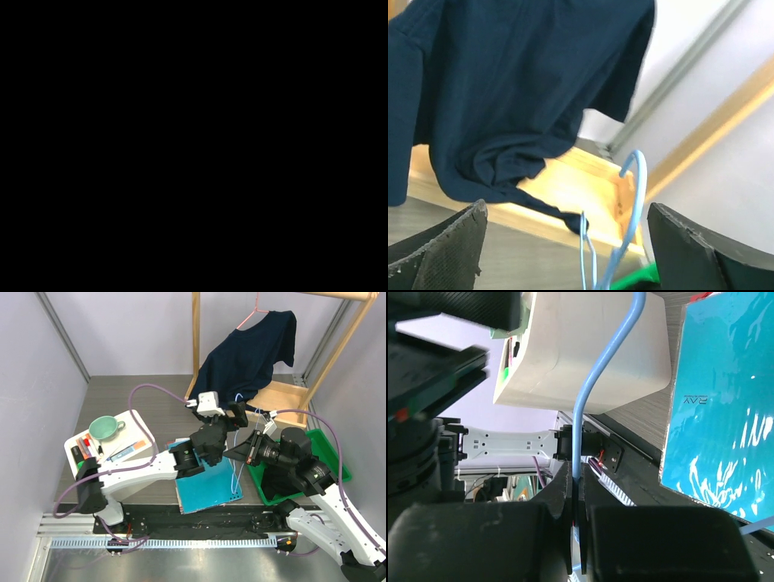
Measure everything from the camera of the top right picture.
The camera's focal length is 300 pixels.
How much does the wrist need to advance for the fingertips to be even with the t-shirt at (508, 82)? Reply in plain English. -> Along where the gripper points, the separation between its tips and the t-shirt at (508, 82) is 28.7 cm.
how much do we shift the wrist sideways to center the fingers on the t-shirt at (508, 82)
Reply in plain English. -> The lateral shift required before the jaws line up with the t-shirt at (508, 82) is 9.1 cm left.
